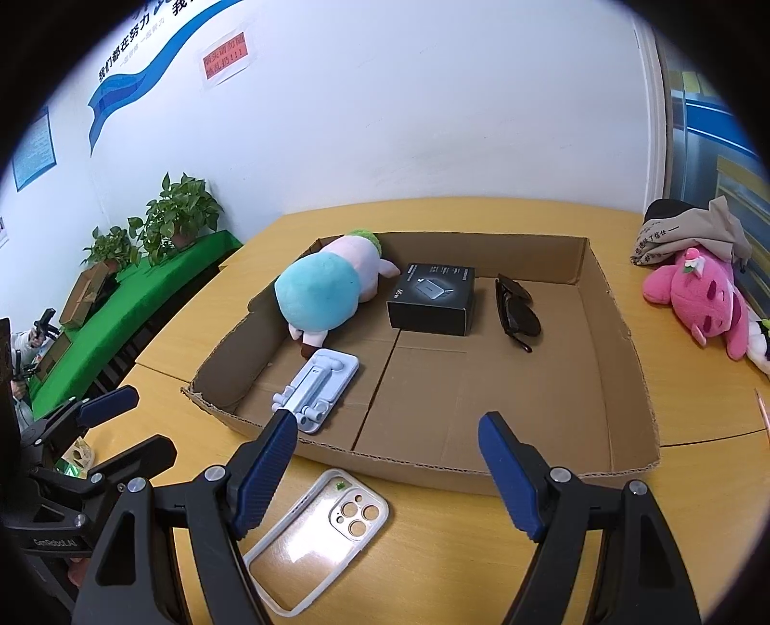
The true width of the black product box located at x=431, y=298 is 102 millimeters.
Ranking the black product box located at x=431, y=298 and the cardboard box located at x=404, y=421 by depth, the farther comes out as the black product box.
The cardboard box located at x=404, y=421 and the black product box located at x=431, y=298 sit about 153 millimeters from each other.
